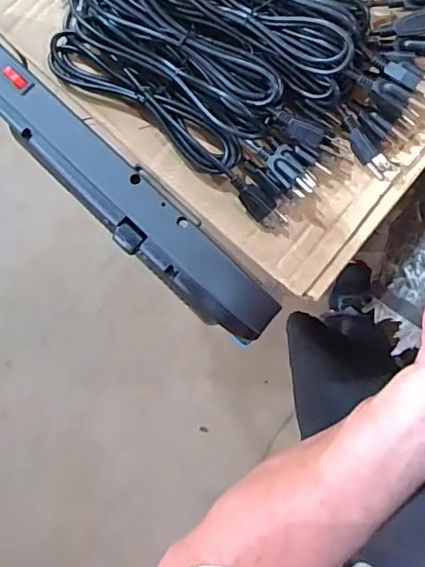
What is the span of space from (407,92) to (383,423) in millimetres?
283

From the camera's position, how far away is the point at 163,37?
1.551ft

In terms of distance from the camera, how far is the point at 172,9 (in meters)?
0.464

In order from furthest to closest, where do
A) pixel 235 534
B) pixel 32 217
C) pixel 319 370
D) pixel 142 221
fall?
pixel 32 217 → pixel 319 370 → pixel 235 534 → pixel 142 221

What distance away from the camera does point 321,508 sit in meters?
0.424

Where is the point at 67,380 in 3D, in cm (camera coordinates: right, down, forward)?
(-41.9, 24.7, 169.3)

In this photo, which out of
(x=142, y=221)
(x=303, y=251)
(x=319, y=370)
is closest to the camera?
(x=142, y=221)

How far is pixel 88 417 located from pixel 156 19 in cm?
139.6

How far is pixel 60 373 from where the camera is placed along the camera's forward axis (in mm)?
1692

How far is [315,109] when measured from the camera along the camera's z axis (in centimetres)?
49.0

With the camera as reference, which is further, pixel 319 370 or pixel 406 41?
pixel 319 370

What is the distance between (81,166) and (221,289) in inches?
5.71

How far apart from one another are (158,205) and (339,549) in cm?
28.4

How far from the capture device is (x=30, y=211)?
1570 millimetres

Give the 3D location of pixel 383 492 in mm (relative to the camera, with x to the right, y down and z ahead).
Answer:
(131, 146, 424)

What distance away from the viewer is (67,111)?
1.325 ft

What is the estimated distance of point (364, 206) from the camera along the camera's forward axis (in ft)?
1.619

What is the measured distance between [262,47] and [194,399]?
1.222 meters

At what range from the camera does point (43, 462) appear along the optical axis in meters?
1.730

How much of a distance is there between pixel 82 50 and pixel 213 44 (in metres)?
0.146

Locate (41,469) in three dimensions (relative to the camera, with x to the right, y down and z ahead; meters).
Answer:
(-0.480, 0.488, 1.728)

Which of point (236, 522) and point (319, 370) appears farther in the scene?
point (319, 370)
